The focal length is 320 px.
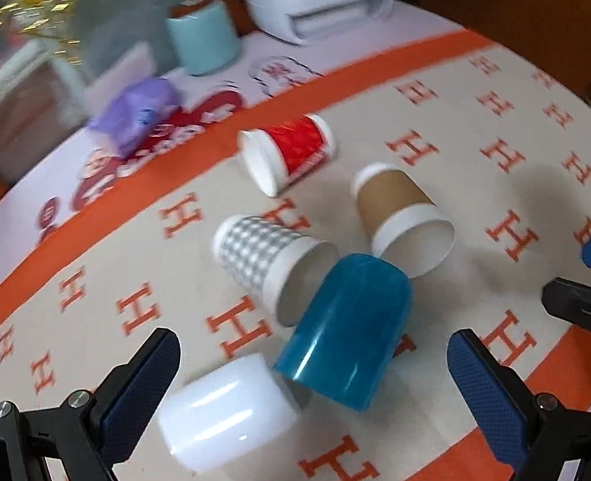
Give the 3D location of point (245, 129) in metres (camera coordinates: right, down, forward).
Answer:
(-0.066, -0.145, 0.398)

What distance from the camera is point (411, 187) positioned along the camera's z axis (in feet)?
0.787

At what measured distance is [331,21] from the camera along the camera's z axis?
0.479m

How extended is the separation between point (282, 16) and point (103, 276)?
0.475 metres

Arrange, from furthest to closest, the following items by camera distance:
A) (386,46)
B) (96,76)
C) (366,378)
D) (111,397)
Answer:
(96,76) → (386,46) → (366,378) → (111,397)

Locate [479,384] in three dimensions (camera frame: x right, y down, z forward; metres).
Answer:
(0.057, 0.045, 0.080)

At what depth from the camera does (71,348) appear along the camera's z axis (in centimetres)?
28.1

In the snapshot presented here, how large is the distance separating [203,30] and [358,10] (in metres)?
0.287

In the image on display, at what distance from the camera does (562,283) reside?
0.106 m

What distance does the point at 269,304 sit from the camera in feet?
0.707

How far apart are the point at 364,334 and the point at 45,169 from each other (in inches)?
25.59

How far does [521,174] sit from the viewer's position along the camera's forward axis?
294 millimetres

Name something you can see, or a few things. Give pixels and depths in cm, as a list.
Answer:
- grey checked paper cup (267, 260): 22.3 cm
- red paper cup (288, 151): 28.8 cm
- pale blue canister (203, 38): 44.0 cm
- orange-and-cream cloth (545, 138): 31.4 cm
- brown paper cup (396, 214): 22.1 cm
- purple tissue pack (135, 112): 40.4 cm

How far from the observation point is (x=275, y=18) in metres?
0.457

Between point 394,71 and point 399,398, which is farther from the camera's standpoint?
point 394,71

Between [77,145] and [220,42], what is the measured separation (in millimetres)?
333

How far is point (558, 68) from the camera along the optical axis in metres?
1.099

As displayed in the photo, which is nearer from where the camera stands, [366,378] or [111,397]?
[111,397]
